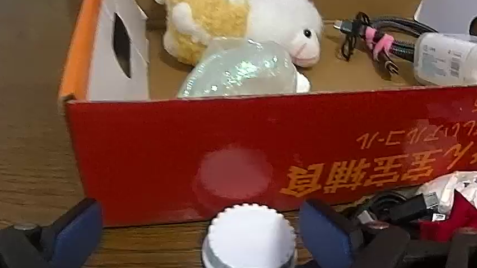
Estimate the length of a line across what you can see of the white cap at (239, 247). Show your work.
Physical size ≈ 4.1 cm
Edges: (203, 263), (290, 225)
Apparent size = √((290 − 203)² + (263 − 225)²) = 95 px
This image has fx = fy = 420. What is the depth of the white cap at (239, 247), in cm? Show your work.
Distance = focal length × physical size ÷ apparent size = 420 × 4.1 ÷ 95 = 18.1 cm
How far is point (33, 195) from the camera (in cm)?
20.6
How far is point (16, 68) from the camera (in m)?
0.318
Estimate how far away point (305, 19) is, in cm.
30.4
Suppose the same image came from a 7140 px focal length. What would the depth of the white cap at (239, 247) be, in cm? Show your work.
Distance = focal length × physical size ÷ apparent size = 7140 × 4.1 ÷ 95 = 308.1 cm
